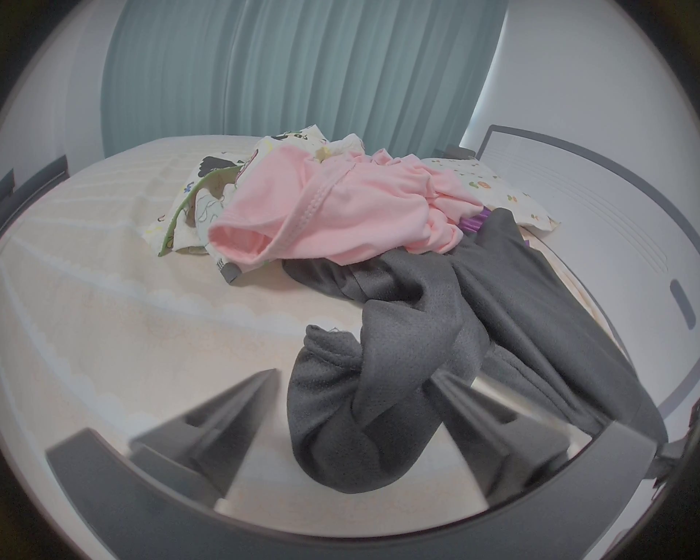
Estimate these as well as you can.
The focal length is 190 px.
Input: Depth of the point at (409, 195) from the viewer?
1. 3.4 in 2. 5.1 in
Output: 2
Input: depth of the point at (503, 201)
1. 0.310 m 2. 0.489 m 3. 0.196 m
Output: 2
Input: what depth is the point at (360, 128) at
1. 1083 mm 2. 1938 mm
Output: 1
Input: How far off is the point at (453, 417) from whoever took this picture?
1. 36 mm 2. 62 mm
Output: 2
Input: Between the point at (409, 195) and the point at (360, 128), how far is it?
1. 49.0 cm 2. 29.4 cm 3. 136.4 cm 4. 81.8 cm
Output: 3
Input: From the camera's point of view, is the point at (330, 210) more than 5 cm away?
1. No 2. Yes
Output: 2
